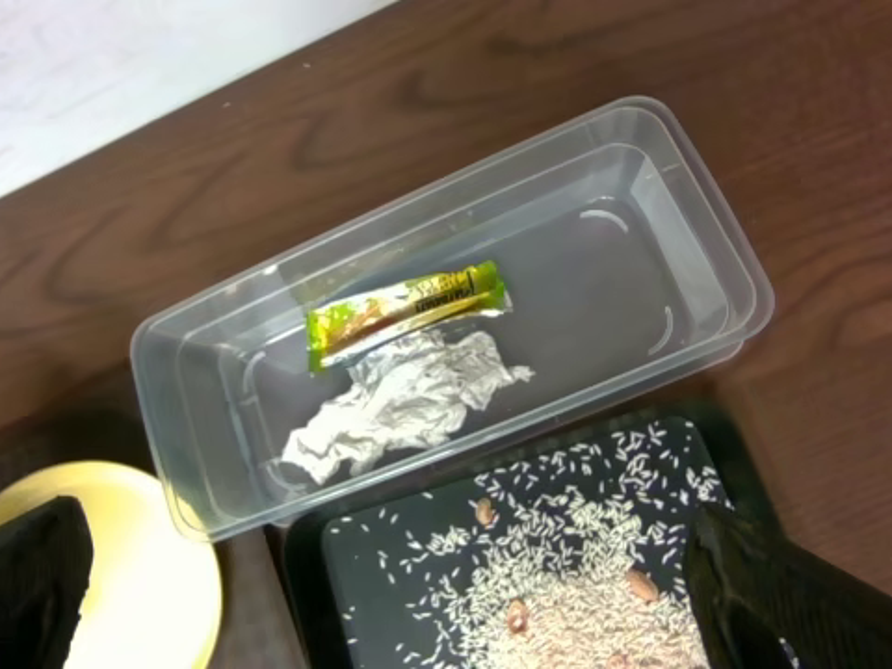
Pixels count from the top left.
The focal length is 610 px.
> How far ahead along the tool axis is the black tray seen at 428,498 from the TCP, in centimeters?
23.9 centimeters
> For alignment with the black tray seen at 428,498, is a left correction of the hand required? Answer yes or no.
No
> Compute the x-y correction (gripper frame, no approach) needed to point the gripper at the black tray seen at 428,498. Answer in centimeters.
Right by 3.0 centimeters; down by 18.9 centimeters
